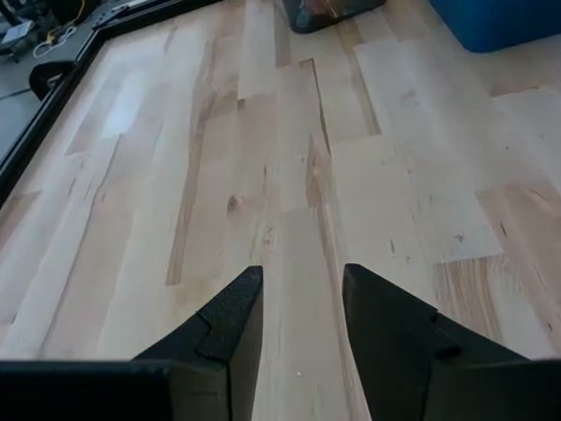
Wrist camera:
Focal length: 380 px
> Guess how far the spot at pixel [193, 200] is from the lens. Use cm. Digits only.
32.5
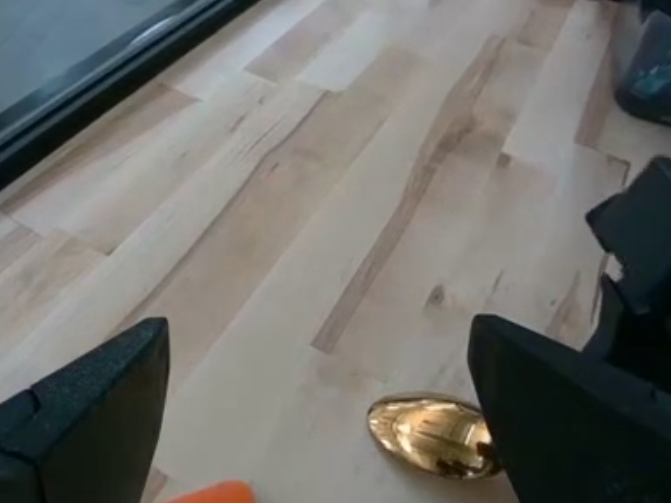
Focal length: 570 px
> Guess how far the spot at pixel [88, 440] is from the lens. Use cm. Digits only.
6.8
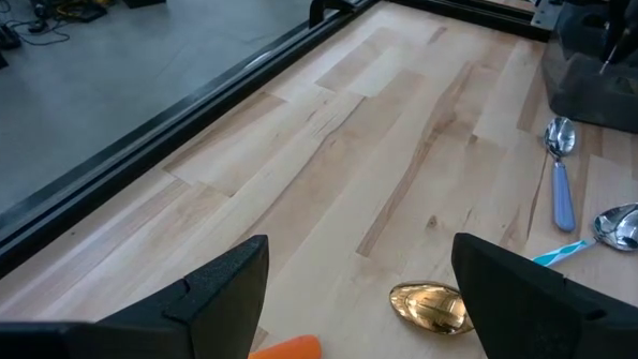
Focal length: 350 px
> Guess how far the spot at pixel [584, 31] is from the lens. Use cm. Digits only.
53.0
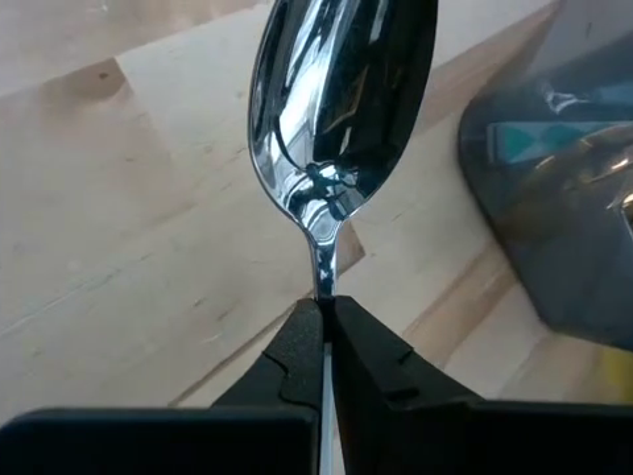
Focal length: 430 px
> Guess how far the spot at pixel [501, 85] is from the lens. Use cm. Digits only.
18.6
